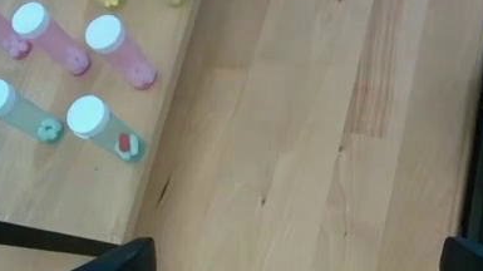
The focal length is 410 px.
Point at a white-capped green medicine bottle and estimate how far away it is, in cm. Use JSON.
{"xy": [1, 103], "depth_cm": 27.5}
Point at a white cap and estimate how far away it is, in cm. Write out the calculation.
Location: (88, 112)
Edges: (72, 131), (102, 102)
Size in the image = √((102 - 72)² + (131 - 102)²) = 42 px
Physical size ≈ 2.6 cm
Distance from the camera = focal length · physical size / size in the image = 410 · 2.6 / 42 = 25.4 cm
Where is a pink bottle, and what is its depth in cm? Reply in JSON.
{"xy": [35, 26], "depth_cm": 28.9}
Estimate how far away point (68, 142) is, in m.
0.331
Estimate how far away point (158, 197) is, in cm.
35.1
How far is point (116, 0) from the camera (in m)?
0.358
